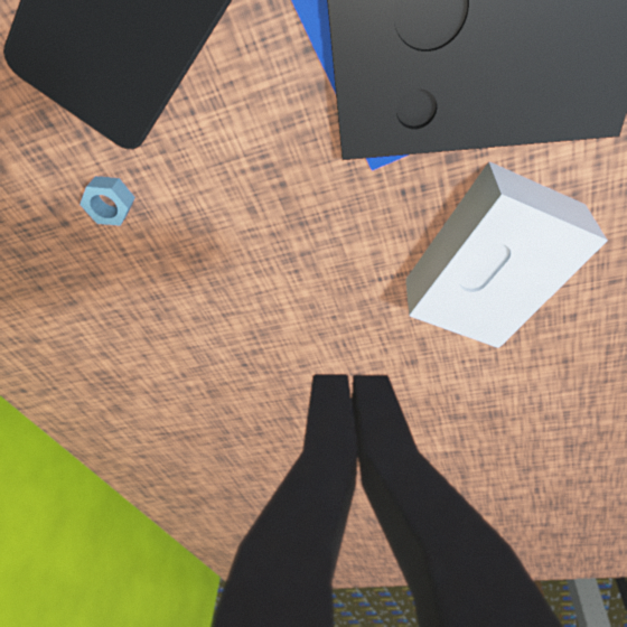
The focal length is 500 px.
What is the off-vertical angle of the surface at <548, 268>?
about 90 degrees

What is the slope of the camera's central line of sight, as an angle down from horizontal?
about 46 degrees

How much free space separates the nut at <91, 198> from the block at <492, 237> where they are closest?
about 18 centimeters

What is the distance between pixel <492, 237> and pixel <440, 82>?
about 8 centimeters

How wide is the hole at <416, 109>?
about 2 centimeters

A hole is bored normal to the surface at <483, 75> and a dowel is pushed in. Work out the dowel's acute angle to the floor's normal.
about 0 degrees

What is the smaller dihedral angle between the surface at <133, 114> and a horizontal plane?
about 0 degrees

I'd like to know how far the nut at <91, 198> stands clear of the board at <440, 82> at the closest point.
about 13 centimeters

